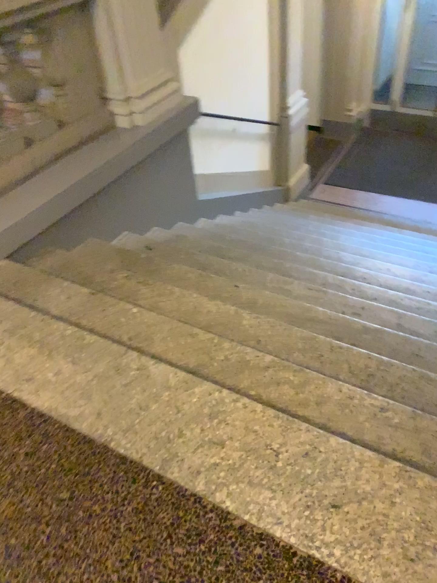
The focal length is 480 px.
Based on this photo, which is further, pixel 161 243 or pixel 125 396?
pixel 161 243

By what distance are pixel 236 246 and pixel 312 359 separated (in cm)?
182

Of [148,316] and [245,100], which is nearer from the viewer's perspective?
[148,316]

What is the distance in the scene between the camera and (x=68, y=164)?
3055 mm

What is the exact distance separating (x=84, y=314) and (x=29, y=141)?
1375 mm

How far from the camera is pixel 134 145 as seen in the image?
3.25 metres

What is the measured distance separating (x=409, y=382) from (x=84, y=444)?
1.31m

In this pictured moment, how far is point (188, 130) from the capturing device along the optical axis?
4.21m

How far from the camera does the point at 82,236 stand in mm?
3125

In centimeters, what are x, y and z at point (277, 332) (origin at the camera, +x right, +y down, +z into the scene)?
(28, 22, 228)

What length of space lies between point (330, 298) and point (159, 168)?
174 cm

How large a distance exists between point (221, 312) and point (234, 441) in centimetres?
98

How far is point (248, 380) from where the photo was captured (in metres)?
1.86

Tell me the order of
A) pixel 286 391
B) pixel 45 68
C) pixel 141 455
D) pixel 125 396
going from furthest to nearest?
pixel 45 68 → pixel 286 391 → pixel 125 396 → pixel 141 455

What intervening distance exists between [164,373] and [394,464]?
0.80 m

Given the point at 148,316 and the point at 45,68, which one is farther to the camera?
the point at 45,68

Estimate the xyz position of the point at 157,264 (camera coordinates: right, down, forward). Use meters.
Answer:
(-0.38, -0.13, 3.03)

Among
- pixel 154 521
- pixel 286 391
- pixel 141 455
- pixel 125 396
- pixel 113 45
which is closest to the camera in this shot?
pixel 154 521

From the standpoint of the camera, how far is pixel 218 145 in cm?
459

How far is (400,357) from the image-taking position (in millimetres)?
2186

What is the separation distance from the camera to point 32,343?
1.90m

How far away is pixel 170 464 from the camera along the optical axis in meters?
1.46

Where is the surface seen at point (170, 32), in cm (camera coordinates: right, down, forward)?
(-34, -185, 351)
